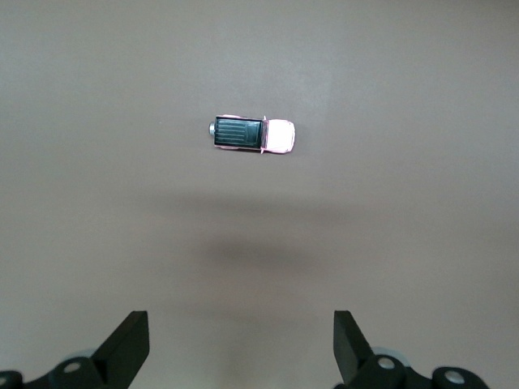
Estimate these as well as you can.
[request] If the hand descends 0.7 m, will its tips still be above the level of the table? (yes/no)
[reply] no
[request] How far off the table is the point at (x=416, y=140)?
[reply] ~0.000 m
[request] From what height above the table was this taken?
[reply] ~0.524 m
